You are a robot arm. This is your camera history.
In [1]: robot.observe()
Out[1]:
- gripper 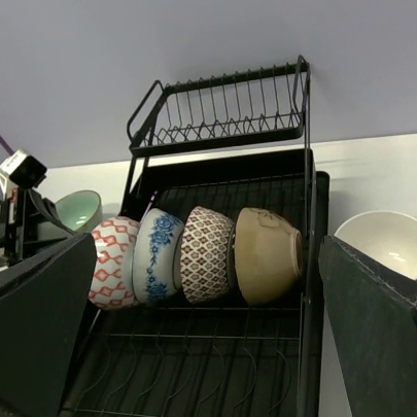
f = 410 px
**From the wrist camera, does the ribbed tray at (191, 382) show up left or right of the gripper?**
Left, judging by the image.

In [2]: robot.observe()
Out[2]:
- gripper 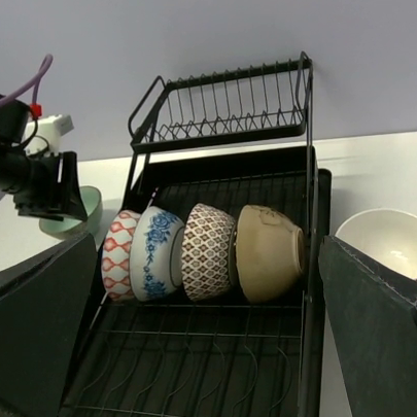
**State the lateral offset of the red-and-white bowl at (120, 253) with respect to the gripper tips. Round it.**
About 11cm to the left, I think.

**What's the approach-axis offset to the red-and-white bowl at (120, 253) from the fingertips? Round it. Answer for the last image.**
Around 17cm forward.

